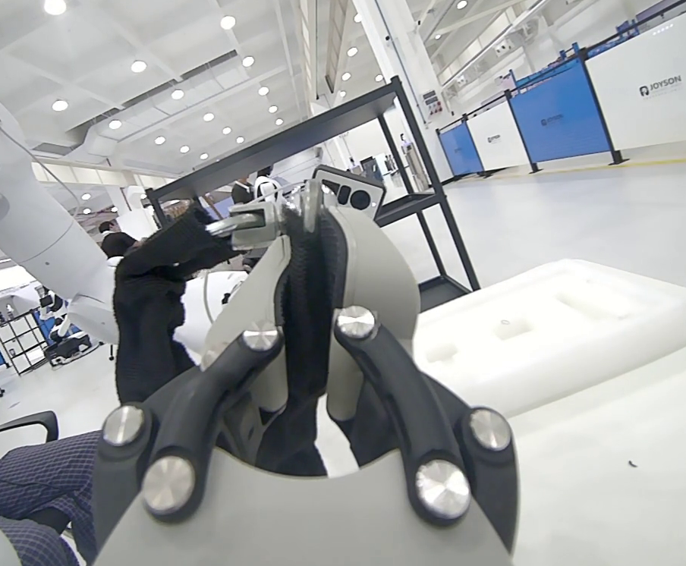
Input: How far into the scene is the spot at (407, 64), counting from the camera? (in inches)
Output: 190.8in
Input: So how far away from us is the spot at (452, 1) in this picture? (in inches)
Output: 222.9in
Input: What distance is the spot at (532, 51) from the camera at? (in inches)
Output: 248.9in
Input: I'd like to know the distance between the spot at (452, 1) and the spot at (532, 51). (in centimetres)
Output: 181.9cm
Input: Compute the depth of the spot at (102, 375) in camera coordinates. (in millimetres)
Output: 3418mm
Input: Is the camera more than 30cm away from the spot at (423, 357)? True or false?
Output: True
